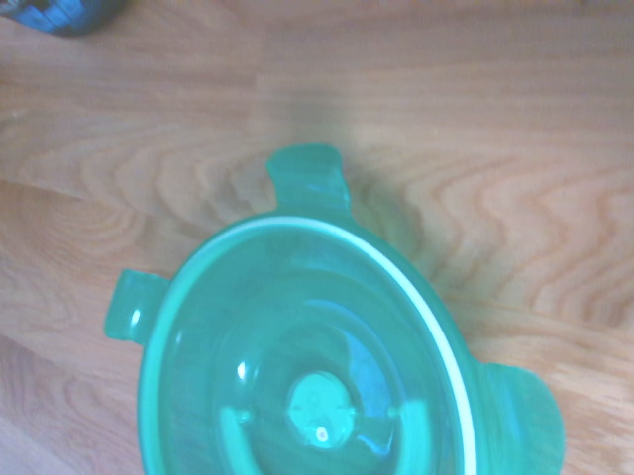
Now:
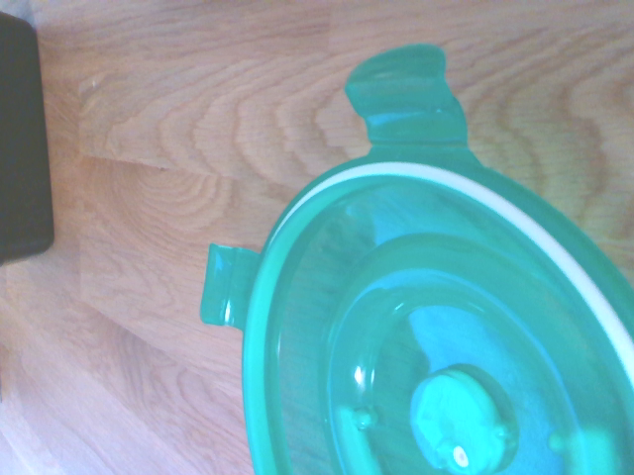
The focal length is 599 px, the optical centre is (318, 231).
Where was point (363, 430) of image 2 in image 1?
[241, 424]
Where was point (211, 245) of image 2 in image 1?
[124, 270]
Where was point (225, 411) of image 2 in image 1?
[111, 414]
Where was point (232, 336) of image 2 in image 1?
[128, 348]
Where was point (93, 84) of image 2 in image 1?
[14, 115]
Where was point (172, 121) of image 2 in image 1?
[95, 160]
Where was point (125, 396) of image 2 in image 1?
[1, 405]
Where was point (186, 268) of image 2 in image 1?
[90, 287]
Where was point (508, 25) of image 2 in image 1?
[373, 139]
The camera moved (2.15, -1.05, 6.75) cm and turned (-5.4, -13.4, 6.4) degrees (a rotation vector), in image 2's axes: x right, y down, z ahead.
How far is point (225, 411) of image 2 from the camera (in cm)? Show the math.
Same point in image 1: (111, 414)
Lens distortion: small
With the camera's turn undone = (111, 414) rotated by (5.4, 13.4, -6.4) degrees = (278, 360)
Disparity in x = 278 - 225 = 53 px
Pixels from centre = 278 - 318 = -40 px
Depth = (focal length · move right - pixels from centre · move ahead) / disparity = (599 · 2.15 - (-40) · 6.75) / 53 = (1287.85 - (-270)) / 53 = 1557.85 / 53 = 29.4 cm
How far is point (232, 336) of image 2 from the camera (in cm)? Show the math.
Same point in image 1: (128, 348)
Lens distortion: small
With the camera's turn undone = (128, 348) rotated by (5.4, 13.4, -6.4) degrees = (286, 298)
Disparity in x = 286 - 232 = 54 px
Pixels from centre = 286 - 318 = -32 px
Depth = (focal length · move right - pixels from centre · move ahead) / disparity = (599 · 2.15 - (-32) · 6.75) / 54 = (1287.85 - (-216)) / 54 = 1503.85 / 54 = 27.8 cm
